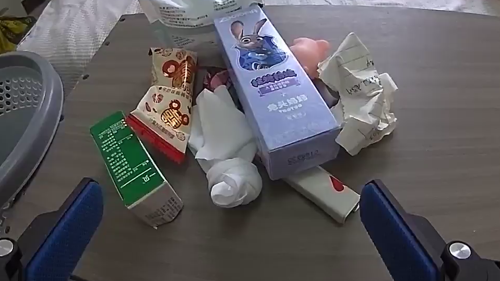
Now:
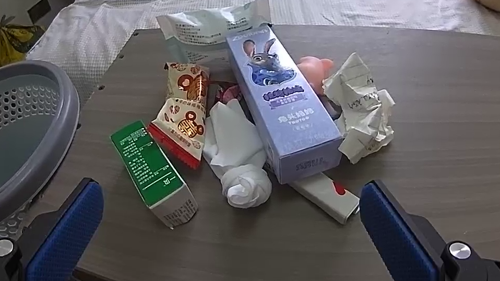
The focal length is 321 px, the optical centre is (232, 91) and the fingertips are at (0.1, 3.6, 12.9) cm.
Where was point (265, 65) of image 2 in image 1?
[255, 47]
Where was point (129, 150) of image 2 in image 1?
[107, 144]
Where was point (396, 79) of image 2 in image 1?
[398, 61]
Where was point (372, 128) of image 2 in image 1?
[373, 116]
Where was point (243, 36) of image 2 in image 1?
[231, 17]
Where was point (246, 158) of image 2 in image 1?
[234, 151]
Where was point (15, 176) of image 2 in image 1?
out of view
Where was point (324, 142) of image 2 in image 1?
[319, 133]
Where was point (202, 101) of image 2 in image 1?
[187, 88]
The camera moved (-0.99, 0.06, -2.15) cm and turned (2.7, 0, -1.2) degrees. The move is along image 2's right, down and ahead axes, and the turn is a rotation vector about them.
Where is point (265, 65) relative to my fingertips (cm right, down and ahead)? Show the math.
Match in image 1: (255, 47)
Lens distortion: small
Corrected for the turn = (255, 47) rotated by (-2.7, 0, 1.2) degrees = (256, 63)
Disparity in x = 256 - 265 = -9 px, too small to triangulate
Depth ≈ 25.4 cm
Right of the camera = (x - centre x) × depth / focal length = (265 - 232) × 25.4 / 321 = 2.6 cm
Down from the camera = (y - centre y) × depth / focal length = (65 - 91) × 25.4 / 321 = -2.1 cm
Offset = (right, down, depth) - fingertips = (2.6, -2.1, 25.4) - (0.1, 3.6, 12.9) = (2.5, -5.7, 12.5) cm
Between the fingers? no
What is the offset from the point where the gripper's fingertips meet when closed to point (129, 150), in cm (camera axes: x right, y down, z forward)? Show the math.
Match in image 1: (107, 144)
Lens distortion: too large to triangulate
Depth ≈ 22.7 cm
Right of the camera ≈ -7.7 cm
Down from the camera ≈ 4.4 cm
Offset = (right, down, depth) - fingertips = (-7.7, 4.4, 22.7) - (0.1, 3.6, 12.9) = (-7.8, 0.8, 9.8) cm
Between the fingers? no
